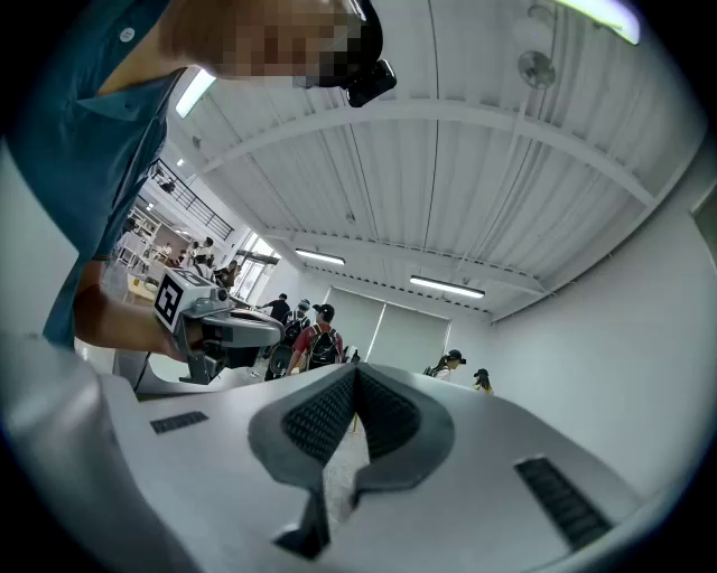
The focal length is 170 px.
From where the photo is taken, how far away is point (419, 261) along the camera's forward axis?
2.350 meters

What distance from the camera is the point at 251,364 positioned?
25.9 cm

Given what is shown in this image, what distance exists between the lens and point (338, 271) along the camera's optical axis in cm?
451.6

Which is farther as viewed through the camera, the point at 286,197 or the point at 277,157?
the point at 286,197

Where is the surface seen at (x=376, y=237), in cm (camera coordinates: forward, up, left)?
(251.3, 75.2, -25.9)

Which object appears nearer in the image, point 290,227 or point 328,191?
point 328,191

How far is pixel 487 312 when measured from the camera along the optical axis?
11.239 feet

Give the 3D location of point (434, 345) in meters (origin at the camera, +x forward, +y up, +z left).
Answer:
(3.684, -1.355, -1.734)

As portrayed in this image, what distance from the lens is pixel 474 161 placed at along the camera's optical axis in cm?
100.3

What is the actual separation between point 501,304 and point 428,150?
10.681 ft

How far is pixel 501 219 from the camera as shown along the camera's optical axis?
4.398 feet

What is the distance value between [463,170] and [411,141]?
19.12 inches

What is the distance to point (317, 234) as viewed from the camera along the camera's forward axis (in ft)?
9.826

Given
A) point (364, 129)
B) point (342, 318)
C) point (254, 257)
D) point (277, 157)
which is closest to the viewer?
point (364, 129)

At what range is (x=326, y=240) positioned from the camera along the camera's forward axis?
2.906 metres

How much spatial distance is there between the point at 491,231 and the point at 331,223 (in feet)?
7.169

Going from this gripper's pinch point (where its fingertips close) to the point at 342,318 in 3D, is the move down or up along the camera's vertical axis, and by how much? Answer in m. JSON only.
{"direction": "down", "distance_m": 0.779}

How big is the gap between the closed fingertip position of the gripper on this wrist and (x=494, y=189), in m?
1.789

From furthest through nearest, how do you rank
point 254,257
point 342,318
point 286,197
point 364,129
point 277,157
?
point 254,257 → point 342,318 → point 286,197 → point 277,157 → point 364,129

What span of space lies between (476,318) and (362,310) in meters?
2.827

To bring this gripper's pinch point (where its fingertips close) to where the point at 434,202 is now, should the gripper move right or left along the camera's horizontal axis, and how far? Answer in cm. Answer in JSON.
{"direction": "right", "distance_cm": 76.1}

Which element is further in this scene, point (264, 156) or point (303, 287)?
point (303, 287)

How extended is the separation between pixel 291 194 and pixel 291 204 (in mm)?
246

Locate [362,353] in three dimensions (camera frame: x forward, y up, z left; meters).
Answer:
(4.058, -1.631, -0.063)

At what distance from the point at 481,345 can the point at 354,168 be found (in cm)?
415.9

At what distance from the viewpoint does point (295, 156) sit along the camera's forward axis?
1.546 m

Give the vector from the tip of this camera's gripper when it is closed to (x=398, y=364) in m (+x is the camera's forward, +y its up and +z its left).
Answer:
(3.657, -1.764, -0.911)
